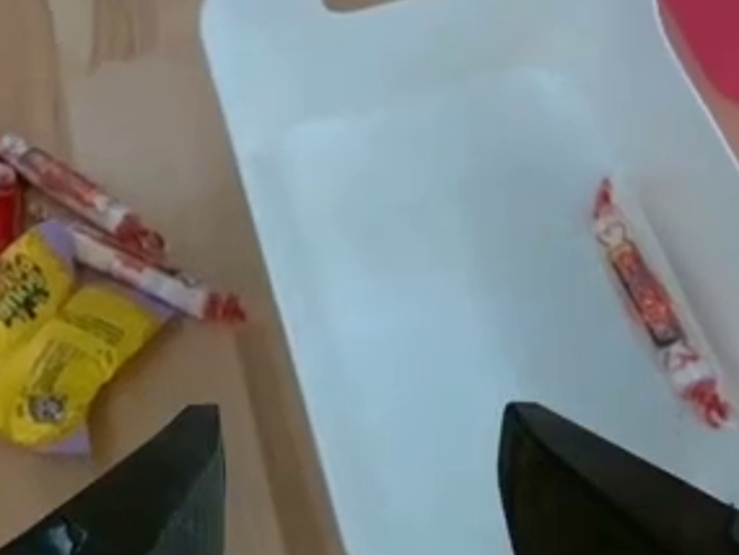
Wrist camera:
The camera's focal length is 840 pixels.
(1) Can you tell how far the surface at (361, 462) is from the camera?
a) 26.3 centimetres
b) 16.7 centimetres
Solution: a)
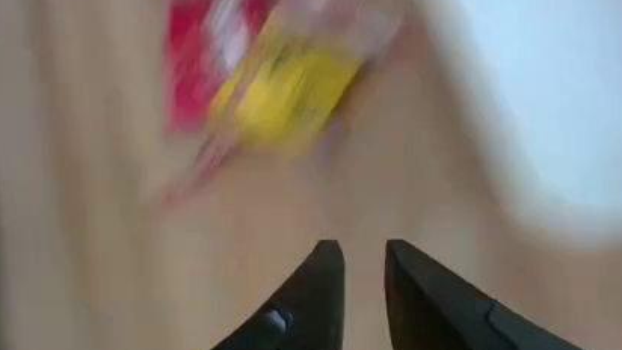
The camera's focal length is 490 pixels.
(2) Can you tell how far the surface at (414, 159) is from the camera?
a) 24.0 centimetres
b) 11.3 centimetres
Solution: a)
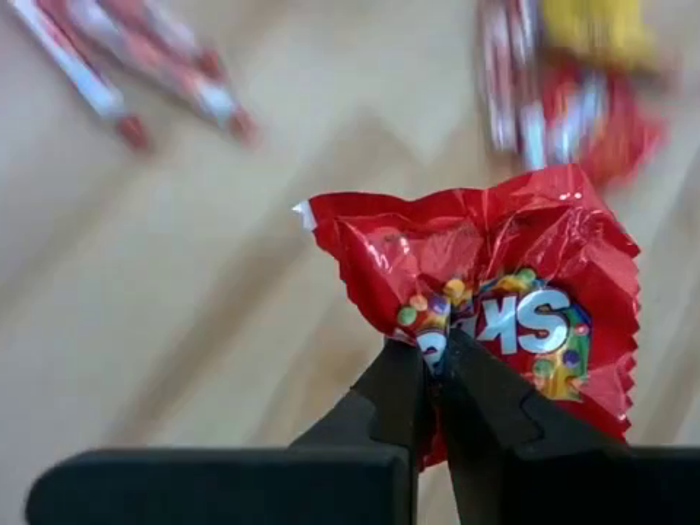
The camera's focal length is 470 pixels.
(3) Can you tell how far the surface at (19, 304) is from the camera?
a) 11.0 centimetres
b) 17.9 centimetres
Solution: b)
